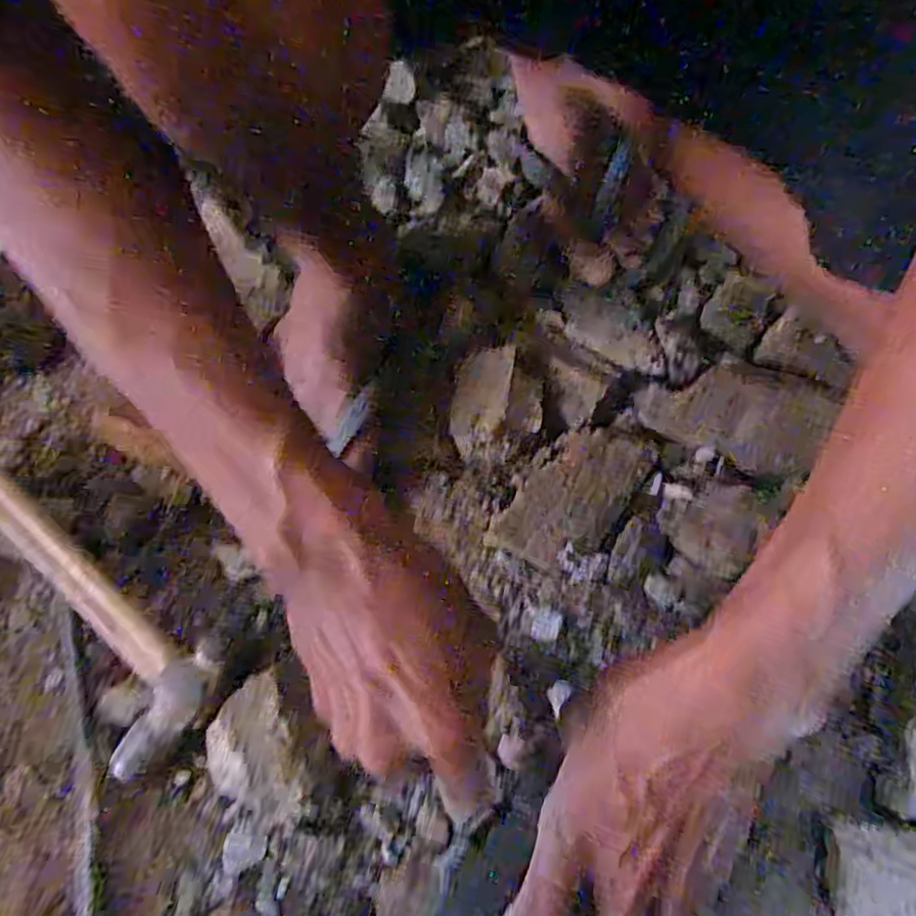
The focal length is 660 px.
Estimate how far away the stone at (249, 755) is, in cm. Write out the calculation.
Opposite edges: (245, 681), (289, 824)
Actual size ≈ 7.7 cm
Apparent size = √((289 − 245)² + (824 − 681)²) = 150 px
Distance from the camera = focal length × actual size ÷ apparent size = 660 × 7.7 ÷ 150 = 33.9 cm
